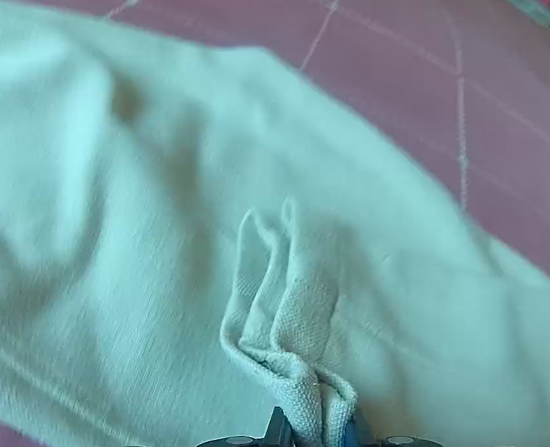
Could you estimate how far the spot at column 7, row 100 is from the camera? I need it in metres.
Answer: Close to 0.216 metres.
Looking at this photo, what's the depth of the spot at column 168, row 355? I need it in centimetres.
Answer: I'd say 16.7 centimetres.
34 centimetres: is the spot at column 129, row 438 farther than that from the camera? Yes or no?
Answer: No.
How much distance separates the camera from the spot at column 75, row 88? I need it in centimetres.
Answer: Estimated at 23.2 centimetres.
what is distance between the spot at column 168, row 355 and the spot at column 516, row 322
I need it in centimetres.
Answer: Best guess: 19.5 centimetres.
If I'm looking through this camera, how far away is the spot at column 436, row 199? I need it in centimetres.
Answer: Estimated at 28.1 centimetres.
